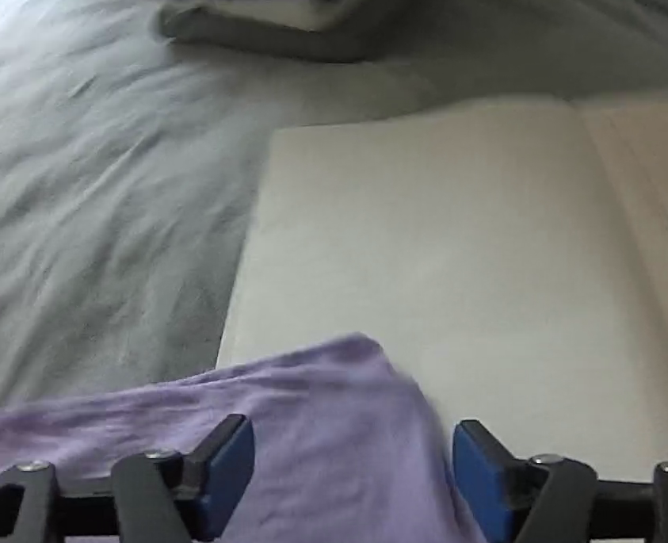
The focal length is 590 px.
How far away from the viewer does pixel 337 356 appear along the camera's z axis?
7.85 inches

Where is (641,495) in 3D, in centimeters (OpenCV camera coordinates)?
(4.9, 3.6, 8.1)

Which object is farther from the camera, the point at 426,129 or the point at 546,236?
the point at 426,129

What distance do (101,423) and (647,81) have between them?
33.9 cm

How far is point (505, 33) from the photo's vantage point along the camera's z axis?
386 mm

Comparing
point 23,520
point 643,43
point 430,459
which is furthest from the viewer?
point 643,43

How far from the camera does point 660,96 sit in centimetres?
28.6

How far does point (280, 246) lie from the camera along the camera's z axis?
10.06 inches

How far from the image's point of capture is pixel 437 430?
17.4cm

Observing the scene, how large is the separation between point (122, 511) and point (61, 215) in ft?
0.94

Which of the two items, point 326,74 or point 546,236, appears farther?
point 326,74

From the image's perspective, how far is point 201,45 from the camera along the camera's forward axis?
477 millimetres

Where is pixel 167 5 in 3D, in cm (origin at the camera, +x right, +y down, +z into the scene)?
(-14.1, -22.5, 45.0)

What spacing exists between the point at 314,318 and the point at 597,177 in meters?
0.14

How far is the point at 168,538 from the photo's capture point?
0.226 feet

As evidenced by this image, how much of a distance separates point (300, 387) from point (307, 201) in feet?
0.35

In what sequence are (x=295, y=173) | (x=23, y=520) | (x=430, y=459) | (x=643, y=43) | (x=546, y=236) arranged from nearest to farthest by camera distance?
(x=23, y=520) < (x=430, y=459) < (x=546, y=236) < (x=295, y=173) < (x=643, y=43)

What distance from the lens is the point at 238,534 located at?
159mm

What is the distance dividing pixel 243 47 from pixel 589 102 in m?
0.27

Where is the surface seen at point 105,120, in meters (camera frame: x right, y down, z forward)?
(-0.171, -0.114, 0.409)

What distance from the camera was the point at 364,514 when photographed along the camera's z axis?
0.16m

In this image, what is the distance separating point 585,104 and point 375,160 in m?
0.12

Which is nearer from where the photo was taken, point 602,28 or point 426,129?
point 426,129
